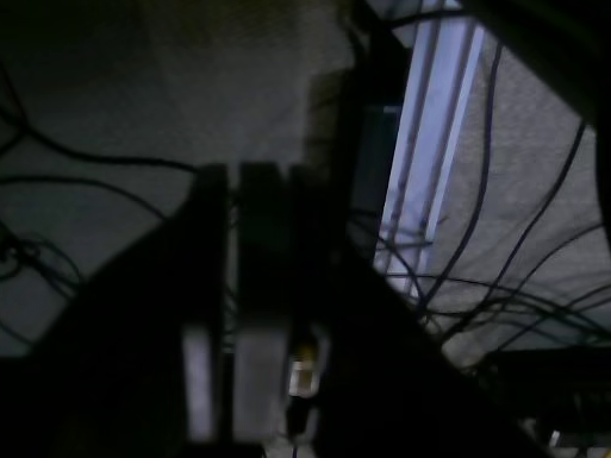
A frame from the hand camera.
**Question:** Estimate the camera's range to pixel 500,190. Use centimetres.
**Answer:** That's 77.9 centimetres.

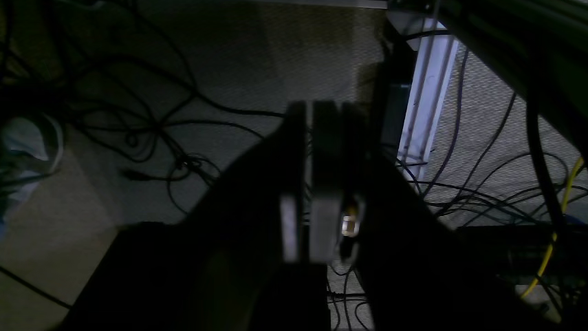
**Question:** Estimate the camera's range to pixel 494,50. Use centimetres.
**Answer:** That's 30.1 centimetres.

